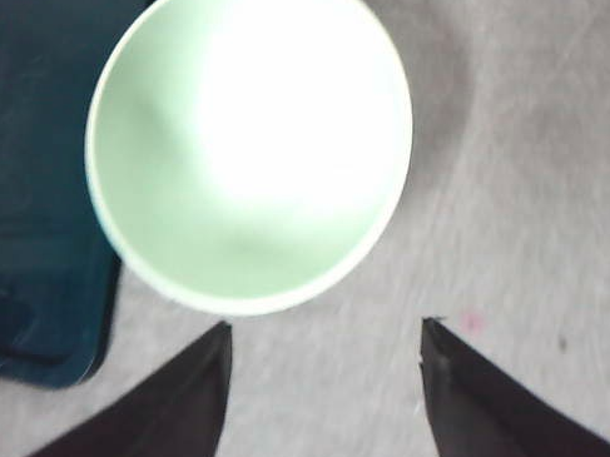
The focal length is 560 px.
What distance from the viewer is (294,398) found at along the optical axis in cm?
27.2

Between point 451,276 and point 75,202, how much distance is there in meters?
0.195

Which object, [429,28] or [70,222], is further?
[70,222]

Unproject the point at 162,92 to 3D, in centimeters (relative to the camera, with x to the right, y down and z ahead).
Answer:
(-6.7, -6.4, 26.5)

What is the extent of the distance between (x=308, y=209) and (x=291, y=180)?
0.017 meters

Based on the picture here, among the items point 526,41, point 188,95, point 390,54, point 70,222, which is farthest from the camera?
point 70,222

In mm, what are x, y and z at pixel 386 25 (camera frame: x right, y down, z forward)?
(38, -96, 263)

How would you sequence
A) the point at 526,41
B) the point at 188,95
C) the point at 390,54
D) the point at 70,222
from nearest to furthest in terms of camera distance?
the point at 390,54 → the point at 526,41 → the point at 188,95 → the point at 70,222

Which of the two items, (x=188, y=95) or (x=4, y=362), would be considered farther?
(x=4, y=362)

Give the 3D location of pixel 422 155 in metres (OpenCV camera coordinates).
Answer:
(0.054, -0.033, 0.257)

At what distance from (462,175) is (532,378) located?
9.2 centimetres

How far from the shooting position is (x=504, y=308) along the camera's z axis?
0.808 feet

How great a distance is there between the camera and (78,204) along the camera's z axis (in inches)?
11.88

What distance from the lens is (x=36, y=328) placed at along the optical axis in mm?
305

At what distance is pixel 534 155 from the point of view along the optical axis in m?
0.244

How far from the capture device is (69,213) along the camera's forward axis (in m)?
0.303

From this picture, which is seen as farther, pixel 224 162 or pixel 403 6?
pixel 224 162

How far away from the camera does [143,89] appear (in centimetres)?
25.7

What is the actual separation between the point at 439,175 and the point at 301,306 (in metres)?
0.089

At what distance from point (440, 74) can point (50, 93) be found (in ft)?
0.674

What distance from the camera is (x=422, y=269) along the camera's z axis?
10.10 inches

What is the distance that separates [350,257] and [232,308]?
0.052 meters

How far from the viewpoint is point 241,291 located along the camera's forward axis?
231 millimetres
